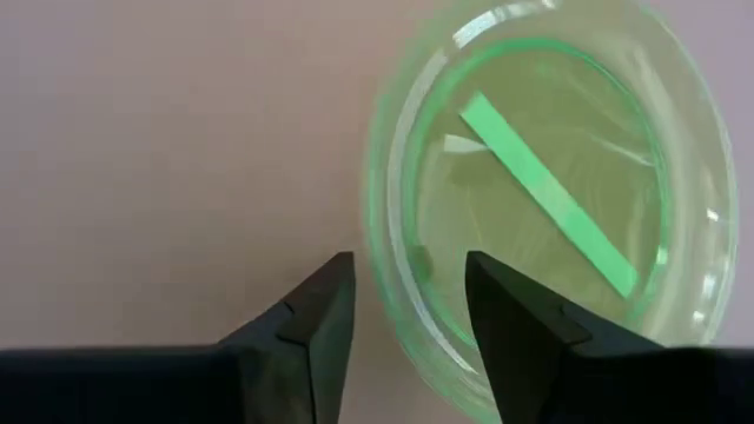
tip-to-plate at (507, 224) offset = right 3.3 cm, up 0.6 cm, forward 2.5 cm
